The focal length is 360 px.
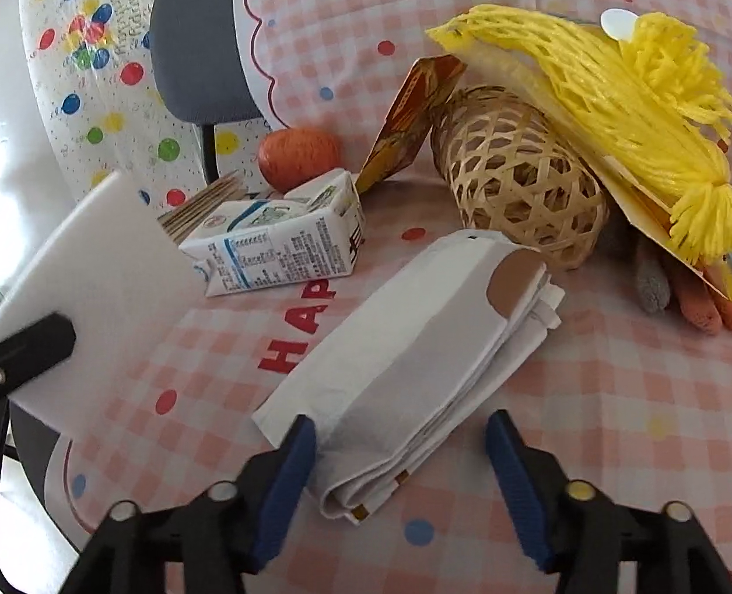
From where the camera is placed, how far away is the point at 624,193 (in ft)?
0.418

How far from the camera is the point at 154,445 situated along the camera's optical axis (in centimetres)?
14.1

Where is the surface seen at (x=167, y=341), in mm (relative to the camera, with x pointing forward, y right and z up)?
(200, -125, -24)

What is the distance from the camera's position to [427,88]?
0.183 metres

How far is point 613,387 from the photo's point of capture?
4.40 inches

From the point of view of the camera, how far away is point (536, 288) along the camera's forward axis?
0.123 meters

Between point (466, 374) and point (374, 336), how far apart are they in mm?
41

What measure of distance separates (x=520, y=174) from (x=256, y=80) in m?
0.312

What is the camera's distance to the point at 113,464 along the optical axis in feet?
0.450

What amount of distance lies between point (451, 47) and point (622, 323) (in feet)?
0.481

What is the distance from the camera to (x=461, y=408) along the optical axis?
0.109 m

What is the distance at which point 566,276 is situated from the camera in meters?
0.160

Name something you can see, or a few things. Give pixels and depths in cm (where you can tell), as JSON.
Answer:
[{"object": "milk carton", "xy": [283, 245], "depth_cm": 18.8}, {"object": "yellow foam net", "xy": [622, 111]}, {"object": "card packet", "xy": [406, 116], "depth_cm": 19.5}, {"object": "woven basket", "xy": [517, 180], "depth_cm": 13.9}, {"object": "folded white paper bag", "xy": [423, 361], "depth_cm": 12.0}]

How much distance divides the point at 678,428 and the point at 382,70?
331mm

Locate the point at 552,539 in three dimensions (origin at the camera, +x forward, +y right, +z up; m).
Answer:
(0.055, 0.038, -0.050)

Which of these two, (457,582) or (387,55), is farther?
(387,55)

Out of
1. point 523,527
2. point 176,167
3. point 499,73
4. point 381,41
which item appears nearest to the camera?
point 523,527

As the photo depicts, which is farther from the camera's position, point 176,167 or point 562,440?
point 176,167
